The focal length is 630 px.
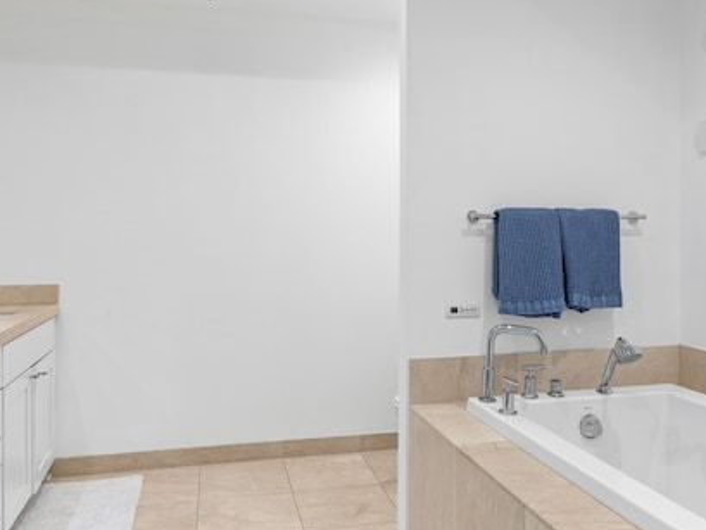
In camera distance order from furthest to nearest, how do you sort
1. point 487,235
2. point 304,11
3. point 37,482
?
point 304,11 > point 37,482 > point 487,235

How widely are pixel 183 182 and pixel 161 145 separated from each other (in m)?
0.22

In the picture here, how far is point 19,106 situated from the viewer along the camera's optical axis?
129 inches

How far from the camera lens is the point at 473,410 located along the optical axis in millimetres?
2233

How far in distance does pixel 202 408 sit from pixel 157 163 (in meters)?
1.36

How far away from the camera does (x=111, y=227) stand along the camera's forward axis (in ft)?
11.1

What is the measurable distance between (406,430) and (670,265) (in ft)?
4.32

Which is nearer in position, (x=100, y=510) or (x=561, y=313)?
(x=561, y=313)

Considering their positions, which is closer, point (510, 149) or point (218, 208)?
point (510, 149)

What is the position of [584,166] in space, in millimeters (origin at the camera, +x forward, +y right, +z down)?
(2531, 941, -400)

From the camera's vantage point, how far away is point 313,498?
119 inches

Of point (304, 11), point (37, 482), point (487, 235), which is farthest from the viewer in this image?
point (304, 11)

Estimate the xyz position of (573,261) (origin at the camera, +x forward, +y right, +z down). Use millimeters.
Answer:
(2396, 851, -13)

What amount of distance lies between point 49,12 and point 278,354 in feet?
7.06

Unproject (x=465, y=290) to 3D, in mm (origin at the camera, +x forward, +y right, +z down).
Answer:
(2407, 433, 99)

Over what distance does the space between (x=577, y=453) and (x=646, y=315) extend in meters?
1.11

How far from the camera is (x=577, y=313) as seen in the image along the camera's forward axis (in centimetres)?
253

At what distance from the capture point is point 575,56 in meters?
2.50

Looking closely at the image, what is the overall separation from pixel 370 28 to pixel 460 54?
4.59ft

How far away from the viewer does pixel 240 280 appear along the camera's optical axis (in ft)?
11.6

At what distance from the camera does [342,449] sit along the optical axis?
144 inches

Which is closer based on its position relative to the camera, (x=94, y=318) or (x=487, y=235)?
(x=487, y=235)

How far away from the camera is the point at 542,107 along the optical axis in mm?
2478
